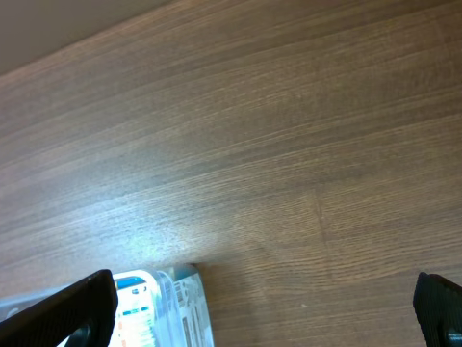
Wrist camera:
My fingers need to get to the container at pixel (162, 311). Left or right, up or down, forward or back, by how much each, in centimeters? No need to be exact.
10 left; 15 down; 12 forward
